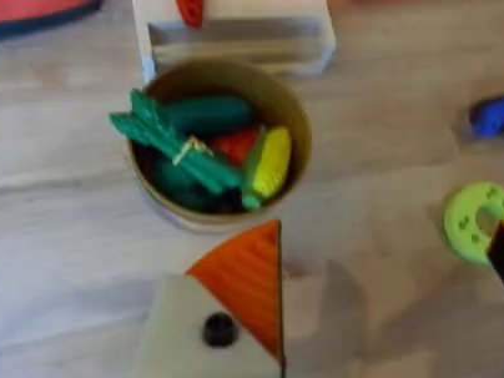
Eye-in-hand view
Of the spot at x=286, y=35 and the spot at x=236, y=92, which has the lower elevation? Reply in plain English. Of the spot at x=286, y=35 and the spot at x=236, y=92, the spot at x=286, y=35 is lower.
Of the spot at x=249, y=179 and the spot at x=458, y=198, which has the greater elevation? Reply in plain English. Of the spot at x=249, y=179 and the spot at x=458, y=198, the spot at x=249, y=179 is higher.
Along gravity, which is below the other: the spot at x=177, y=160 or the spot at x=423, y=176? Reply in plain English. Of the spot at x=177, y=160 and the spot at x=423, y=176, the spot at x=423, y=176 is lower.
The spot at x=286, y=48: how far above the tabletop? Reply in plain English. Measured up from the tabletop, the spot at x=286, y=48 is at 3.9 cm.
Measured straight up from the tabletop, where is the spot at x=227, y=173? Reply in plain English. The spot at x=227, y=173 is 9.6 cm above the tabletop.
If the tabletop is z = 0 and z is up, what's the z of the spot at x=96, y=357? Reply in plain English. The spot at x=96, y=357 is 0.0 cm above the tabletop.
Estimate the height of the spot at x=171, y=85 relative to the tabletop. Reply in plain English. The spot at x=171, y=85 is 8.5 cm above the tabletop.
